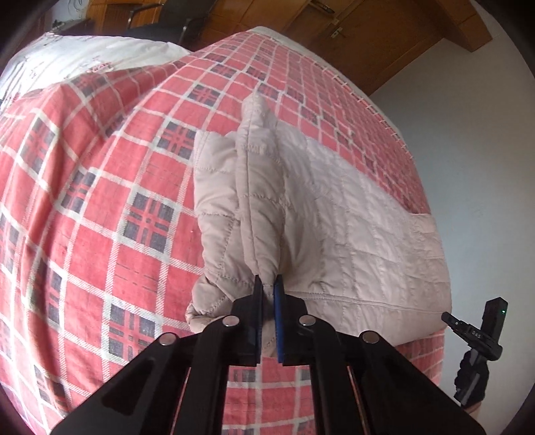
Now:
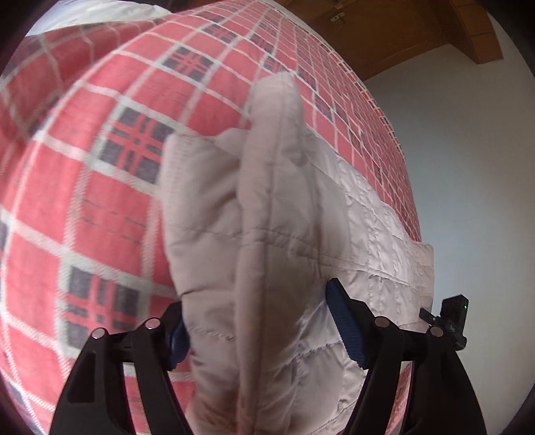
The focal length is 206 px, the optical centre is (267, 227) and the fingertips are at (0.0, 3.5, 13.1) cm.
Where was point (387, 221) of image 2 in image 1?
[361, 181]
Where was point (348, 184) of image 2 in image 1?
[314, 151]
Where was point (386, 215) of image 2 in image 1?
[361, 178]
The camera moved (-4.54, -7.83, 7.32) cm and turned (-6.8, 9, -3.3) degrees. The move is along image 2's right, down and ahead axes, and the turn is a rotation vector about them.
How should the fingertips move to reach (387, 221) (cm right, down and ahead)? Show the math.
In image 1: (361, 181)
Lens distortion: too large to triangulate
Depth by eye ~ 22.2 cm
Right of the camera ~ 14.7 cm
Down from the camera ~ -0.8 cm
From the fingertips = (right, down, depth) - fingertips = (14.7, -0.8, 22.2) - (0.0, 3.5, 13.1) = (14.7, -4.3, 9.1) cm
Between the fingers? no
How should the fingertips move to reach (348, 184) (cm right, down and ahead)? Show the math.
In image 1: (314, 151)
Lens distortion: small
Corrected for the turn = (314, 151) rotated by (6.8, -9, 3.3) degrees = (287, 126)
Parallax in x = 287 - 348 = -61 px
Pixels from centre = 287 - 267 = 20 px
Depth = (focal length * move right - pixels from centre * move ahead) / parallax = (206 * (-4.54) - 20 * 7.32) / (-61) = (-935.24 - 146.4) / (-61) = -1081.64 / (-61) = 17.7 cm
Right of the camera ~ 7.5 cm
Down from the camera ~ -4.0 cm
From the fingertips = (right, down, depth) - fingertips = (7.5, -4.0, 17.7) - (0.0, 3.5, 13.1) = (7.5, -7.5, 4.6) cm
Between the fingers? no
